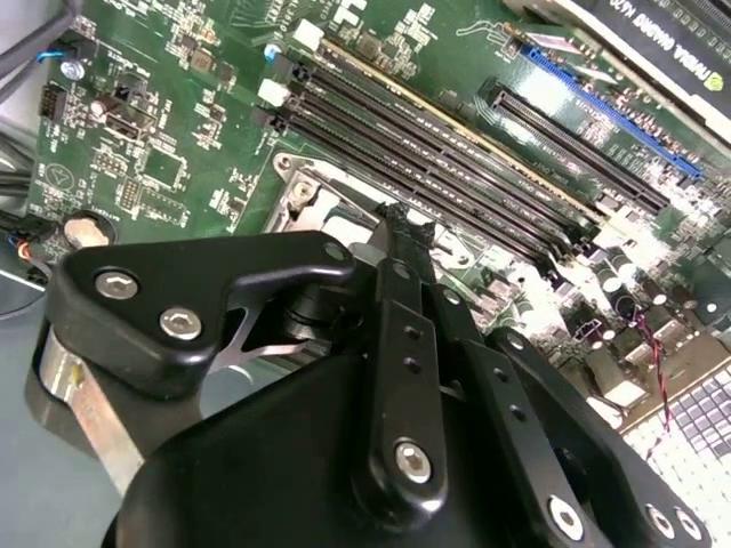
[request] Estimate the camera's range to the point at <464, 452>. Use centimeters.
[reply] 8 centimetres.
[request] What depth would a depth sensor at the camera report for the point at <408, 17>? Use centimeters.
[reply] 16 centimetres or so.
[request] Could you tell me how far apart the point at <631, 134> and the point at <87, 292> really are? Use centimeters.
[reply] 20 centimetres or so.
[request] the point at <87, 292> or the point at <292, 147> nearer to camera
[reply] The point at <87, 292> is nearer.
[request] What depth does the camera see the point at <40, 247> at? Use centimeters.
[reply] About 22 centimetres.
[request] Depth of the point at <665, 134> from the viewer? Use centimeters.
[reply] I'd estimate 14 centimetres.
